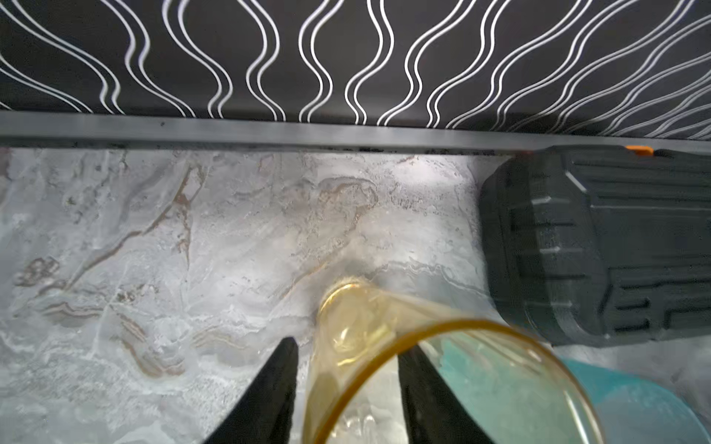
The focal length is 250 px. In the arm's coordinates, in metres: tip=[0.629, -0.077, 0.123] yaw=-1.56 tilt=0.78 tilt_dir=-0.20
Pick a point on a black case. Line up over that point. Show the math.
Black case: at (596, 218)
Spot straight below the gripper: (324, 319)
Offset right in the picture ≈ 0.187 m
Offset up in the picture ≈ 0.065 m
Picture right, in the arm's axes = (cos(yaw), sin(yaw)) = (cos(-1.56), sin(-1.56)) = (0.011, -1.000)
Picture up, in the arm's axes = (-sin(yaw), cos(yaw)) = (1.000, 0.011)
Move = offset right * picture right + offset up * picture up = 0.187 * (0.011, -1.000) + 0.065 * (1.000, 0.011) = (0.067, -0.186) m
New position = tip + move = (0.629, -0.077) + (0.067, -0.186) = (0.696, -0.263) m
Length of the move = sqrt(0.067^2 + (-0.186)^2) = 0.198 m
Lined up to begin with (within 0.02 m)? 0.198 >= 0.02, so no
